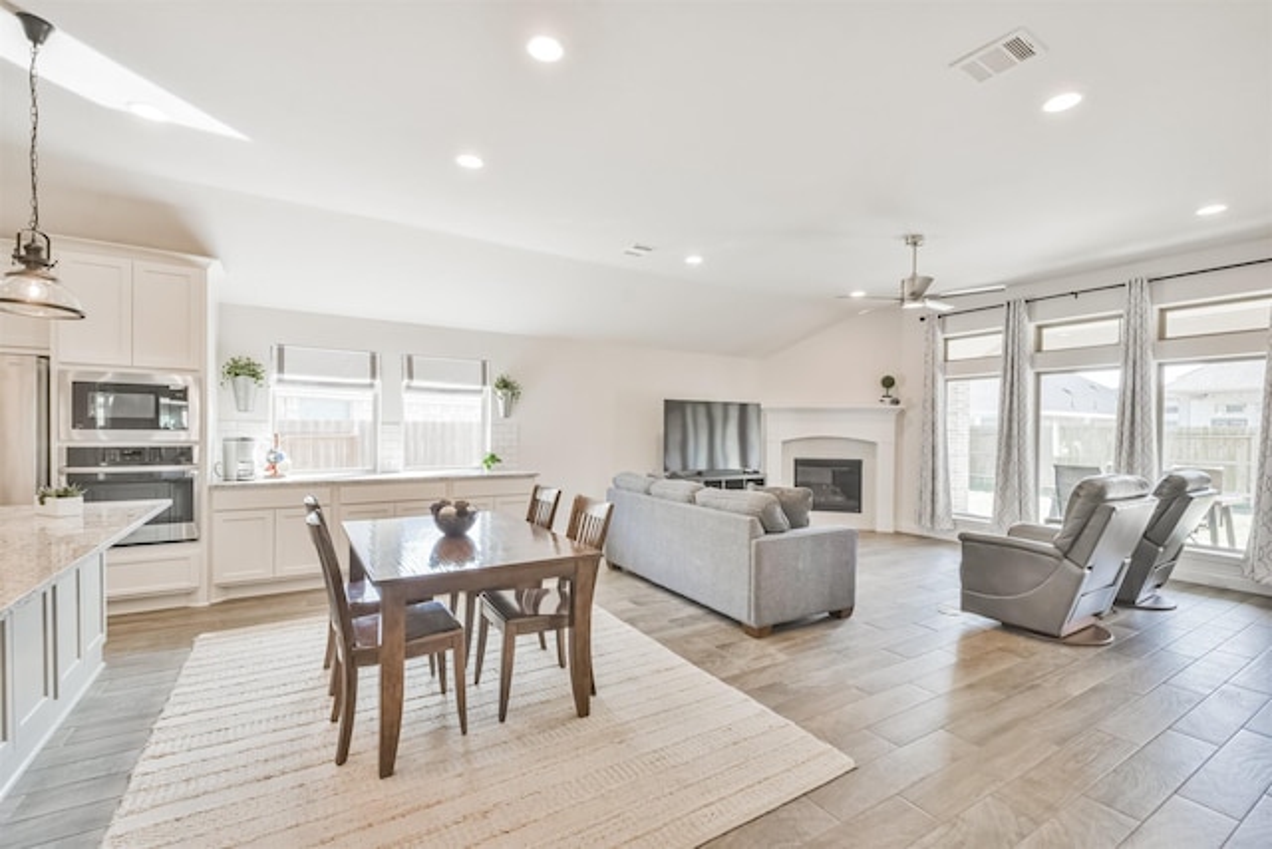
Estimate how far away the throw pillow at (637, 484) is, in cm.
512.9
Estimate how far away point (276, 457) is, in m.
4.902
